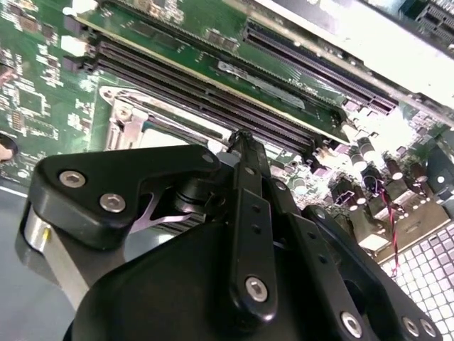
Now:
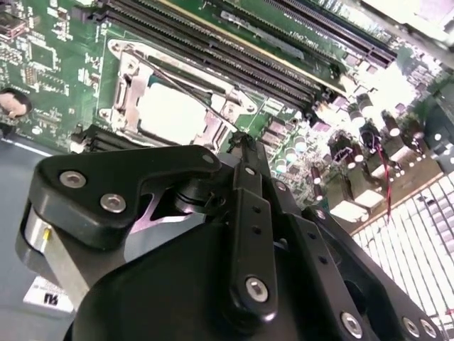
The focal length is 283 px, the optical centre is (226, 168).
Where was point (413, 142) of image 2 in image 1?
[415, 184]
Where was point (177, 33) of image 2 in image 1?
[172, 80]
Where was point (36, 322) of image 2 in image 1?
out of view
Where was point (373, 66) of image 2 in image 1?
[373, 112]
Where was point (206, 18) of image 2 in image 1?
[203, 71]
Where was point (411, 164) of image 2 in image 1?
[414, 207]
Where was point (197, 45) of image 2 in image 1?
[193, 92]
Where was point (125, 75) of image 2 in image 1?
[117, 121]
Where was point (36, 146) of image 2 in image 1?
[22, 189]
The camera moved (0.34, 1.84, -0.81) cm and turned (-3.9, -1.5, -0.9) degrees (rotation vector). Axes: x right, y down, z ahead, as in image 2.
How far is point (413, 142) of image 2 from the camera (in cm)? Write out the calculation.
In image 1: (415, 184)
Lens distortion: small
With the camera's turn undone = (415, 184) rotated by (3.9, 1.5, 0.9) degrees = (425, 168)
Shift in y = 168 - 142 = 26 px
Pixels from centre = 168 - 168 = 0 px
Depth = (focal length · move down - pixels from centre · move ahead) / shift = (283 · 1.84 - 0 · (-0.81)) / 26 = (520.72 - 0) / 26 = 520.72 / 26 = 20.0 cm
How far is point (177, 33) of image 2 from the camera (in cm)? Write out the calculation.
In image 1: (172, 80)
Lens distortion: small
With the camera's turn undone = (172, 80) rotated by (3.9, 1.5, 0.9) degrees = (180, 58)
Shift in y = 58 - 33 = 25 px
Pixels from centre = 58 - 168 = -110 px
Depth = (focal length · move down - pixels from centre · move ahead) / shift = (283 · 1.84 - (-110) · (-0.81)) / 25 = (520.72 - 89.1) / 25 = 431.62 / 25 = 17.3 cm
